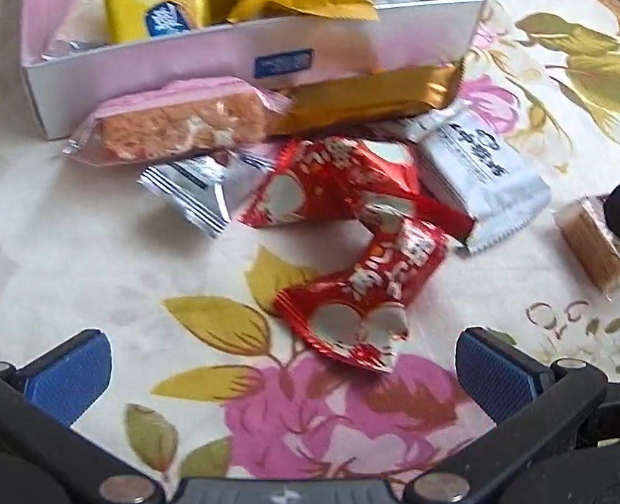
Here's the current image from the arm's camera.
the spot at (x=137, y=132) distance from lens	0.211 m
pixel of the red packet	(x=362, y=295)
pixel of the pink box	(x=216, y=61)
